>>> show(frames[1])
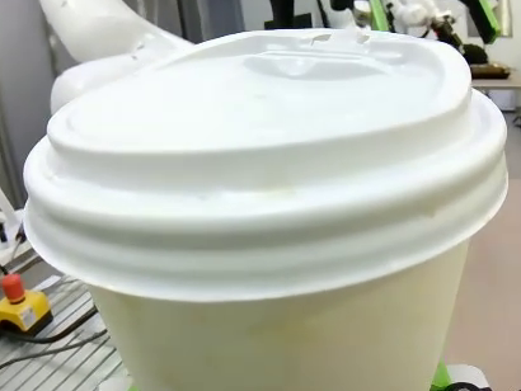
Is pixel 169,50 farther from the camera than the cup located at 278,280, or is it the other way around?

The more distant is pixel 169,50.

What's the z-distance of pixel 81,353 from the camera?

Its depth is about 25.2 inches.

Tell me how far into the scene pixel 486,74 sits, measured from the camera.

It's about 81.1 inches away.

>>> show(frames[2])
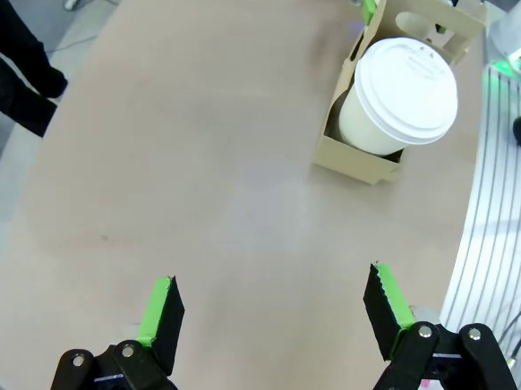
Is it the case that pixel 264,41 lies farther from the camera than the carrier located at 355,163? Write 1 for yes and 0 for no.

1

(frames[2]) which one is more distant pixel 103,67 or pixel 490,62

Farther: pixel 490,62

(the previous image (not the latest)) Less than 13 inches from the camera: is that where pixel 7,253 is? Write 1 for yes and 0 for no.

0

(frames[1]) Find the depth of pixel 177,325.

Roughly 2.5 inches from the viewpoint.

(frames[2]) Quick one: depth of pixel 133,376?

Roughly 3.1 inches.

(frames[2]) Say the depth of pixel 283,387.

13.5 inches or so.

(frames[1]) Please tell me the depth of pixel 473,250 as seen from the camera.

Pixel 473,250 sits about 19.0 inches away.

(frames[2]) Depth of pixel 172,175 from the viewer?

Approximately 15.7 inches.

